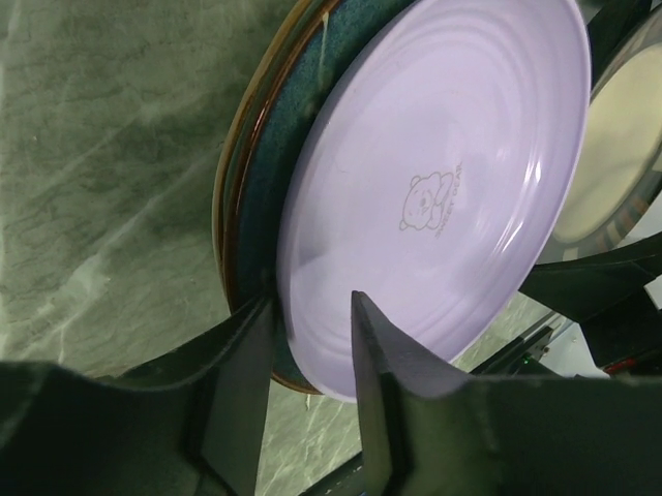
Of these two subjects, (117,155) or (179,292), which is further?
(179,292)

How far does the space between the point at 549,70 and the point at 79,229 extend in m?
0.212

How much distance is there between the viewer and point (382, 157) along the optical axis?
169 millimetres

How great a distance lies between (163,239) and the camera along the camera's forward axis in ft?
0.551

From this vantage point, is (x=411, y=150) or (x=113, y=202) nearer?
(x=113, y=202)

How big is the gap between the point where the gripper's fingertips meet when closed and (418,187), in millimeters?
81

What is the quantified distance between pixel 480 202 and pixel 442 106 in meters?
0.076

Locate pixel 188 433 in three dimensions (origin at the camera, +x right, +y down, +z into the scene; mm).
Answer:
(-21, 28, 61)

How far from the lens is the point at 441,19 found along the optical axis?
0.461 feet

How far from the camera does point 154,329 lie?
0.603ft

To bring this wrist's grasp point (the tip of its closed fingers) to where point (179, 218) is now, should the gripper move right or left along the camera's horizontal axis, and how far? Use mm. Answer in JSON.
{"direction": "left", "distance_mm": 57}

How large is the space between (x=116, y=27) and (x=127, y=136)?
0.113 ft

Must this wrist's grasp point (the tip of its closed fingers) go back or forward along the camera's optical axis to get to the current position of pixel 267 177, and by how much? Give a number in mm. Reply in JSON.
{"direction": "back", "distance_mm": 26}

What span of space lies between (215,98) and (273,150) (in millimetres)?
54

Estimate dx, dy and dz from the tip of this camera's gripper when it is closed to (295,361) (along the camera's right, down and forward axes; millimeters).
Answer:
(-8, 27, 14)

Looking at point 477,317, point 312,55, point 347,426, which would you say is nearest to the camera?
point 312,55

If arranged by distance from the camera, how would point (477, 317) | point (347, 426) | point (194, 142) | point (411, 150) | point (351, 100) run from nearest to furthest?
point (351, 100) → point (194, 142) → point (411, 150) → point (477, 317) → point (347, 426)

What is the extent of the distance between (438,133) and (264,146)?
99mm

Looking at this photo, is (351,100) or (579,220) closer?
(351,100)

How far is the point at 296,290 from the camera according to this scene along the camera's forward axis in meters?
0.158

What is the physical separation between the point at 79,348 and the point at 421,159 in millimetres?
168

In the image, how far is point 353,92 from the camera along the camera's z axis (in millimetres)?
130

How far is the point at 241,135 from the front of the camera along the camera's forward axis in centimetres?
11.6

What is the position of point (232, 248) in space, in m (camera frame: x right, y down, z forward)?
(-0.030, -0.001, 0.127)

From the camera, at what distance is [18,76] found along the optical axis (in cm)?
11.7

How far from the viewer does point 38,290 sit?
0.146 m

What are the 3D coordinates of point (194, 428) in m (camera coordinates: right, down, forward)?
(-0.021, 0.028, 0.063)
